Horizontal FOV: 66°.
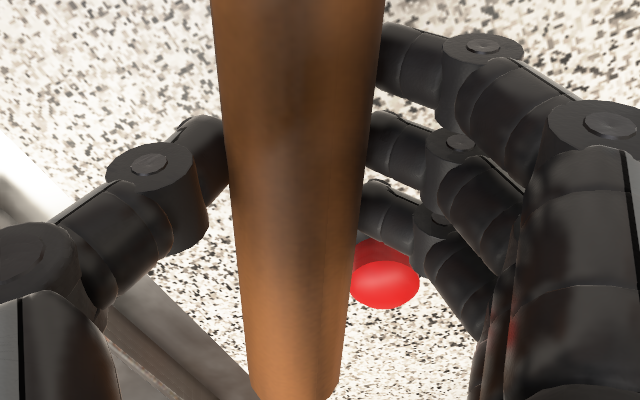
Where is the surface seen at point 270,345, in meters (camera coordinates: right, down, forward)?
(-0.015, 0.045, 0.155)

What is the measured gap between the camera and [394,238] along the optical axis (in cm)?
13.5

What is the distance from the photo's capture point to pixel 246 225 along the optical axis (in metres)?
0.125

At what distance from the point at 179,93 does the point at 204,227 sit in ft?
0.371

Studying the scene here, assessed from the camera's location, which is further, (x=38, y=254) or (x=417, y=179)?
(x=417, y=179)

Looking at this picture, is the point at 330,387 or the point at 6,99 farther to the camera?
the point at 6,99

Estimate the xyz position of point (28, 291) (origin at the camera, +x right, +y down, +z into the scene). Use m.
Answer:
(-0.049, 0.015, 0.082)

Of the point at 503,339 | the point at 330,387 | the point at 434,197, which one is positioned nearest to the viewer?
the point at 503,339

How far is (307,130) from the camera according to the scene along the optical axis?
0.102m

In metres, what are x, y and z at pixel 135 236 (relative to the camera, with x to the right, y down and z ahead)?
(-0.037, 0.007, 0.100)

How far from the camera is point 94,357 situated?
78mm

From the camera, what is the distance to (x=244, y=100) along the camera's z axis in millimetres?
101

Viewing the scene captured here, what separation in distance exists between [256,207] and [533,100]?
0.065 metres

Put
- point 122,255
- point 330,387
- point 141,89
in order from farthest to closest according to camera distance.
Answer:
1. point 141,89
2. point 330,387
3. point 122,255

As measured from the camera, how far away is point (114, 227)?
0.321ft

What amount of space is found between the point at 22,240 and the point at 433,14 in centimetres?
15.9

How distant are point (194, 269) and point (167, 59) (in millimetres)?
128

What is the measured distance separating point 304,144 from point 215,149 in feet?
0.092

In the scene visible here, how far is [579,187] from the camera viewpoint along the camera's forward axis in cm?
6.5

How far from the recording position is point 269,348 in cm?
15.6

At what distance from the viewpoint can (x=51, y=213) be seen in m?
0.262

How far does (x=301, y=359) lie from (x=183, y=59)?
129mm

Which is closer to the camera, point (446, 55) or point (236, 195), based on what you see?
point (446, 55)
